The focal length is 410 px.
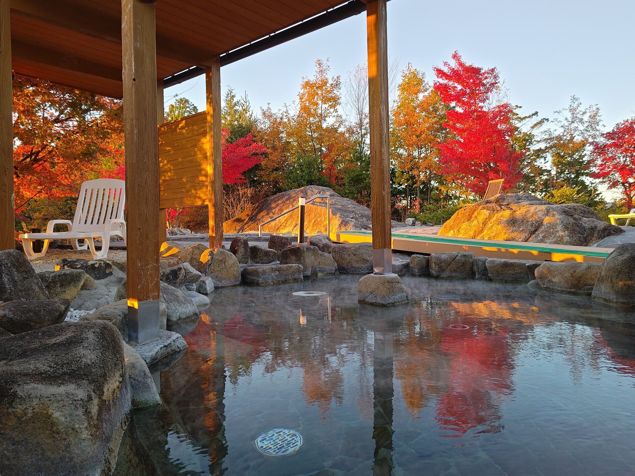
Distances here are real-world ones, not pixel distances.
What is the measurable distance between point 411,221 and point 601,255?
8693mm

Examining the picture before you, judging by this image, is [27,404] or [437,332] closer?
[27,404]

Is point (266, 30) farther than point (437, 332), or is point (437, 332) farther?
point (266, 30)

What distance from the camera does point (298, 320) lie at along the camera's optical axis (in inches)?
145

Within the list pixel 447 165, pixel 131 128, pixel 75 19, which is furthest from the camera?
pixel 447 165

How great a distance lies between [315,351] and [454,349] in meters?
0.95

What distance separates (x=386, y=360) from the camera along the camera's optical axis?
8.63ft

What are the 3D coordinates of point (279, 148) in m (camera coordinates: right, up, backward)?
(-1.41, 3.36, -15.54)

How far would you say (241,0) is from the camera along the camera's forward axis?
14.1 ft

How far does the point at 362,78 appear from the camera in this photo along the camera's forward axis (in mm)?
17656

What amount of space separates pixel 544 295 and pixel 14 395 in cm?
487

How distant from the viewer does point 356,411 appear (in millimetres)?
1947

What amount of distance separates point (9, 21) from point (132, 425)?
170 inches

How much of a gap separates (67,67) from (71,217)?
4.80 meters

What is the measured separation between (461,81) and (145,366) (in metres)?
11.7

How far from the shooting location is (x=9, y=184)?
409 centimetres

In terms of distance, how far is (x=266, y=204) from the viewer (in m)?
13.8

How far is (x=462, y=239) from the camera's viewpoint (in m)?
7.29

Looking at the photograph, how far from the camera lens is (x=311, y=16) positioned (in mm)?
4625

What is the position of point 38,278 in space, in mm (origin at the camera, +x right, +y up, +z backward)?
(-2072, -302, -3104)

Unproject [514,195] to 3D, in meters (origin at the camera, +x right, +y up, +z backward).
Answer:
(4.34, 0.94, -8.99)

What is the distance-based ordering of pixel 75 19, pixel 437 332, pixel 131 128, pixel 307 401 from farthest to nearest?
pixel 75 19 → pixel 437 332 → pixel 131 128 → pixel 307 401

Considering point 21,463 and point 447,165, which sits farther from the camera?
point 447,165
